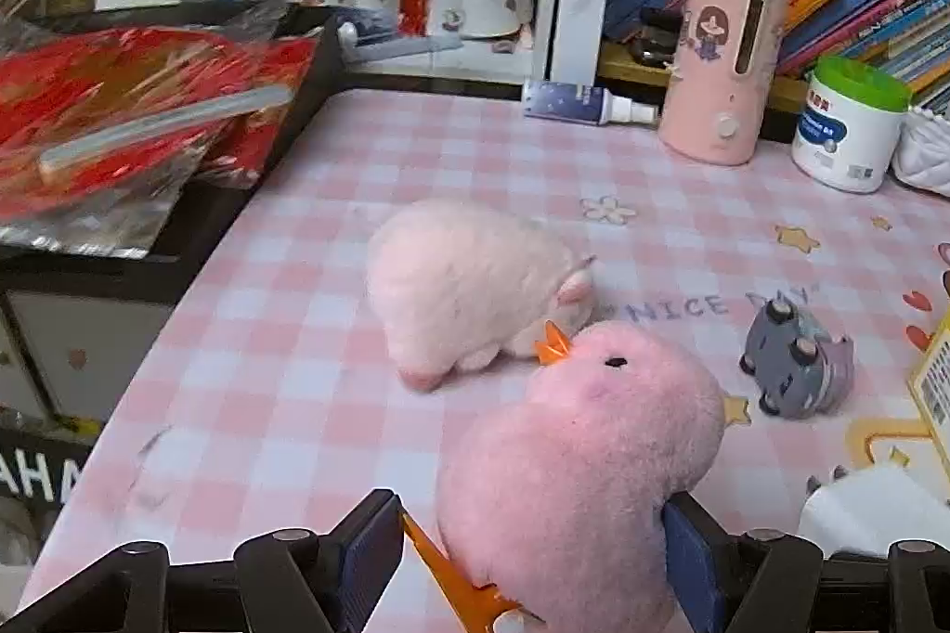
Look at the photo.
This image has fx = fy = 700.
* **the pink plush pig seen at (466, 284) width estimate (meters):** 0.095
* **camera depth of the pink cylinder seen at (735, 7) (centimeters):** 47.9
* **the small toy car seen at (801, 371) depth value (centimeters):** 32.0
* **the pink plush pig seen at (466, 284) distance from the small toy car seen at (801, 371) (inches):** 6.5
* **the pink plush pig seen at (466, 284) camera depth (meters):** 0.302
